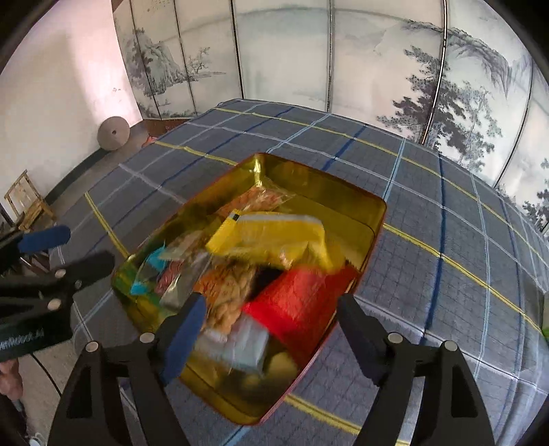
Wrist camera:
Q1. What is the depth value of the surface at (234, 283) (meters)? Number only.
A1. 0.142

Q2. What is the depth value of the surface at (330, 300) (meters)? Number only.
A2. 0.158

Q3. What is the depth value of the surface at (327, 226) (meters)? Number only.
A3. 0.238

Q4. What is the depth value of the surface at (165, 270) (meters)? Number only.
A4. 0.180

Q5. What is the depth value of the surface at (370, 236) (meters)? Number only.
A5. 0.224

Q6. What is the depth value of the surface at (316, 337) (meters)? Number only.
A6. 0.136

